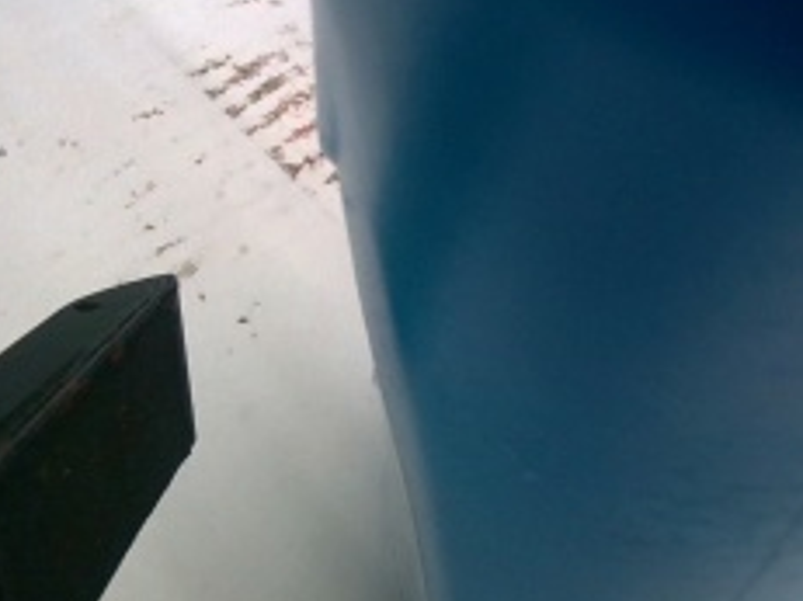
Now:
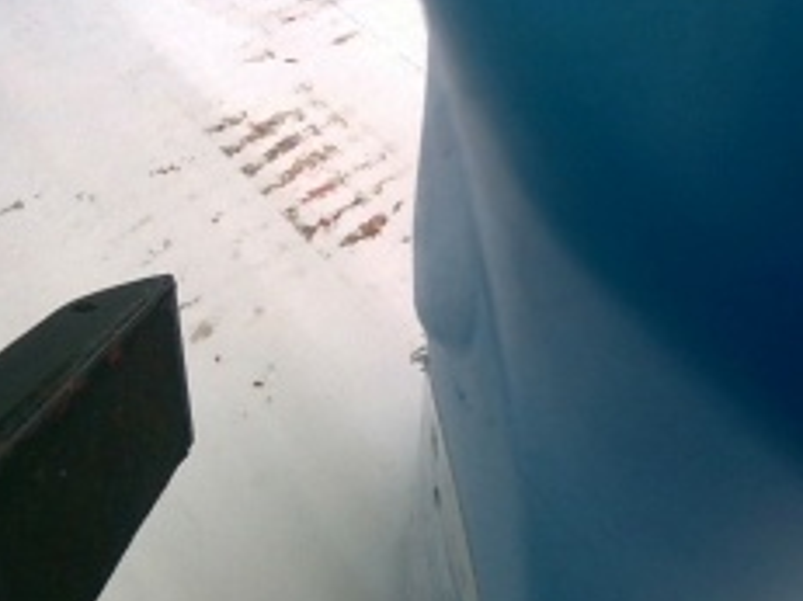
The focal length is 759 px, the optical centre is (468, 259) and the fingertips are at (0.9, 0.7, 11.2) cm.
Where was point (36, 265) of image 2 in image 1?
[20, 211]
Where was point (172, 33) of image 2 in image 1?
out of view
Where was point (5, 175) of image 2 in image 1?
out of view
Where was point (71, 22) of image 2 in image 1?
out of view
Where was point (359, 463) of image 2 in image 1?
[346, 396]
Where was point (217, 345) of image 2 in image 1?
[201, 283]
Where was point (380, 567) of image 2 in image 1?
[366, 508]
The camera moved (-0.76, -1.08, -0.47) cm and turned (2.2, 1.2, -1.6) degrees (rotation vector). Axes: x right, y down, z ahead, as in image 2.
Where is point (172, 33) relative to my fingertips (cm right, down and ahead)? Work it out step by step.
In image 1: out of view, so can't triangulate
Estimated depth: about 27.9 cm
Right of the camera: about -11.0 cm
Down from the camera: about -8.4 cm
From the fingertips = (right, down, depth) - fingertips = (-11.0, -8.4, 27.9) - (0.9, 0.7, 11.2) = (-11.9, -9.1, 16.7) cm
Between the fingers? no
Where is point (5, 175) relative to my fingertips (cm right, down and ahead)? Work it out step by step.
In image 1: out of view, so can't triangulate
Estimated depth: about 22.9 cm
Right of the camera = (x - centre x) * depth / focal length = (5 - 468) * 22.9 / 759 = -14.0 cm
Down from the camera = (y - centre y) * depth / focal length = (175 - 259) * 22.9 / 759 = -2.5 cm
From the fingertips = (right, down, depth) - fingertips = (-14.0, -2.5, 22.9) - (0.9, 0.7, 11.2) = (-14.9, -3.2, 11.7) cm
Between the fingers? no
